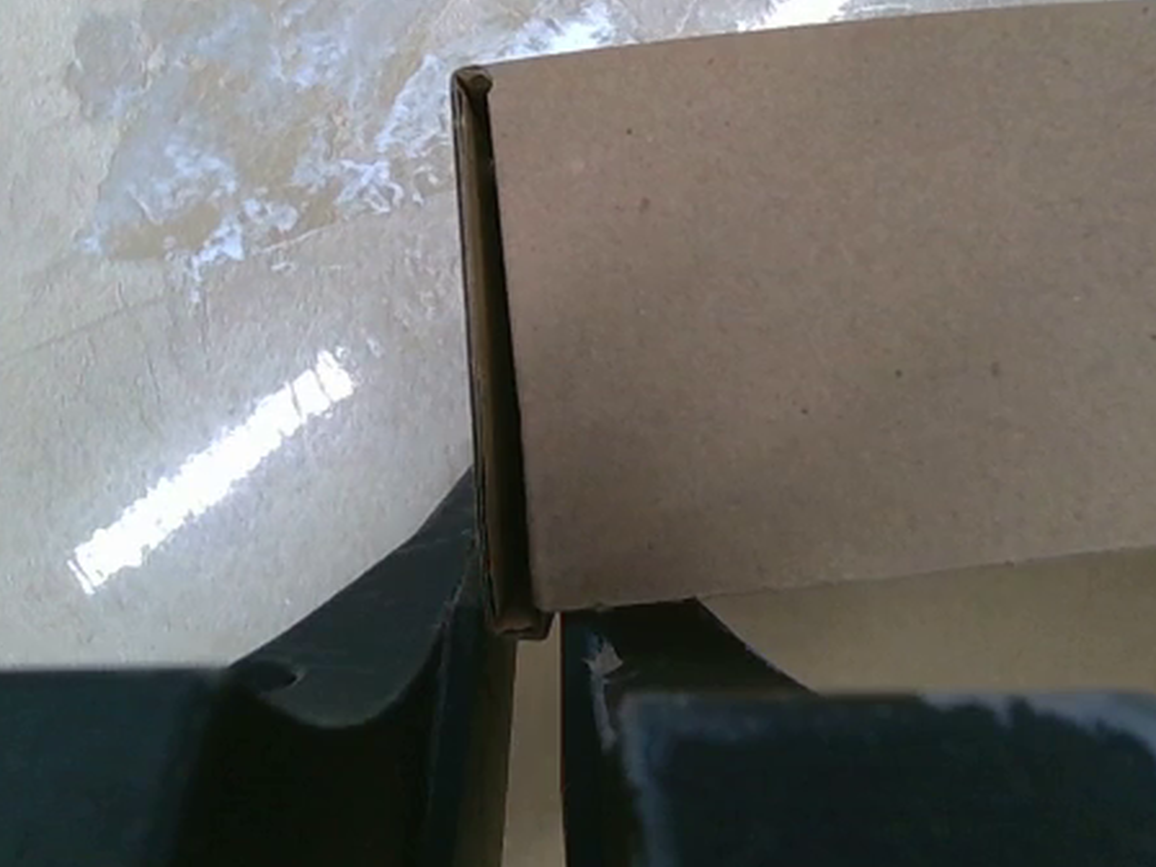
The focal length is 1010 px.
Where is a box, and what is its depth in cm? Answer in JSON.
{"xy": [997, 287], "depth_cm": 8.6}
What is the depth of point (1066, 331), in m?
0.09
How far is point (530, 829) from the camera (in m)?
0.18
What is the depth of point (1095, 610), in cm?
17.7
